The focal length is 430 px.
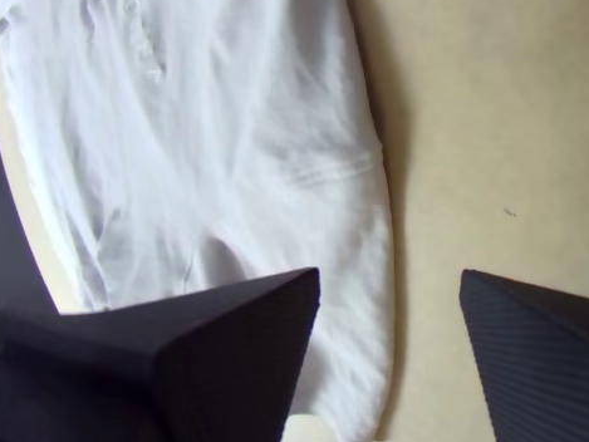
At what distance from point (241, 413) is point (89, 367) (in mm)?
32

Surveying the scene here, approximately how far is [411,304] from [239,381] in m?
0.125

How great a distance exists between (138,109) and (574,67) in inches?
9.76

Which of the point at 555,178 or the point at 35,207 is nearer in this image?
the point at 555,178

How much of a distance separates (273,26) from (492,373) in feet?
0.465

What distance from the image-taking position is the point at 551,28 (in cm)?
10.0

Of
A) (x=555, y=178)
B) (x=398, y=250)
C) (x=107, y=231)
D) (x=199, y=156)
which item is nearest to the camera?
(x=555, y=178)

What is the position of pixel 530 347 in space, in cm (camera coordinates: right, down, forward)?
(3.8, 2.2, 6.2)

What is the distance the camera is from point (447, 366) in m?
0.180

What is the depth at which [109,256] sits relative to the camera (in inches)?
15.83

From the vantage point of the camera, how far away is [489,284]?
8.5 centimetres

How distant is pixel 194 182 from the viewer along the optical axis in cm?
24.8

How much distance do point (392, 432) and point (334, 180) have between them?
15.6 centimetres

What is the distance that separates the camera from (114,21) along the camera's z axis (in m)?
0.253

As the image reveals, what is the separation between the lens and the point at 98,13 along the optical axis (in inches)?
10.42

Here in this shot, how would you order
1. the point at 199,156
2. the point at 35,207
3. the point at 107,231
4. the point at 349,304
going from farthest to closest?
the point at 35,207
the point at 107,231
the point at 199,156
the point at 349,304

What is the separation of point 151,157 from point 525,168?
0.742 ft

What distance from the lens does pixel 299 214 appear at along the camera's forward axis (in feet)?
0.652

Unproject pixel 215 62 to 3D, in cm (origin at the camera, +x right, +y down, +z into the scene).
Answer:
(-4.1, -7.5, 19.9)

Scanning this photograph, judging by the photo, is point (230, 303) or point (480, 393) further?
point (480, 393)

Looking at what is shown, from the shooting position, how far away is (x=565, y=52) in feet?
0.329

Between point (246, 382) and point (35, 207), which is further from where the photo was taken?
point (35, 207)

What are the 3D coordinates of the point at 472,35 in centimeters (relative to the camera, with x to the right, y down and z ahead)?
(5.4, -5.8, 11.8)
